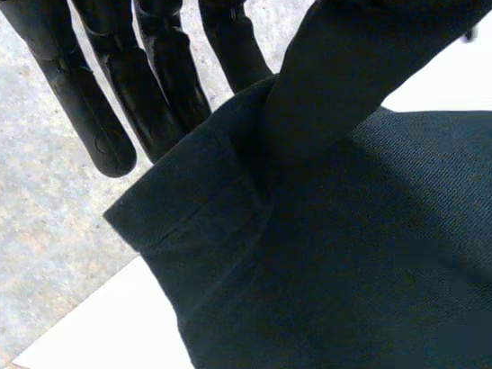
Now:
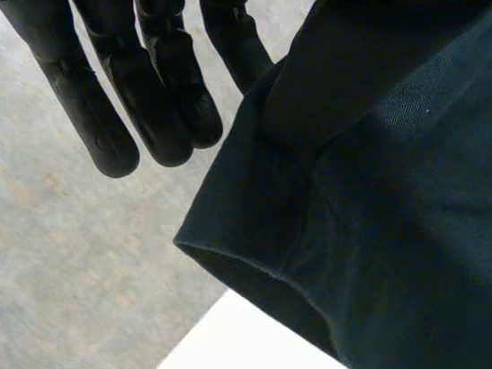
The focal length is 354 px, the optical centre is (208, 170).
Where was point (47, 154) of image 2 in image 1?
out of view
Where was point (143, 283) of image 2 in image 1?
[59, 229]
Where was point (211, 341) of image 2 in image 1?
[124, 292]
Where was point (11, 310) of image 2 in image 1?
out of view
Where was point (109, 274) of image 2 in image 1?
[21, 215]
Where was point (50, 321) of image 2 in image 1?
out of view
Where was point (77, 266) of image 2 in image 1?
out of view
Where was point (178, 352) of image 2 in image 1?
[89, 303]
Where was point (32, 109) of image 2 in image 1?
out of view
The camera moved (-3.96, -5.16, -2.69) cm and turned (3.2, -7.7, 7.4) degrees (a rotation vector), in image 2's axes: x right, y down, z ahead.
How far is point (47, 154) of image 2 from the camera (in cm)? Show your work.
In image 1: out of view, so can't triangulate
Estimated depth ≈ 66.8 cm
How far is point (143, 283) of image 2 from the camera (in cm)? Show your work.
In image 1: (59, 229)
Lens distortion: small
Without the rotation = (59, 229) rotated by (-3.2, 7.7, -7.4) degrees = (120, 262)
Parallax in x = 120 - 143 = -23 px
Pixels from centre = 120 - 208 = -88 px
Depth = (focal length * move right - pixels from centre * move ahead) / parallax = (354 * (-3.96) - (-88) * (-2.69)) / (-23) = (-1401.84 - 236.72) / (-23) = -1638.56 / (-23) = 71.2 cm
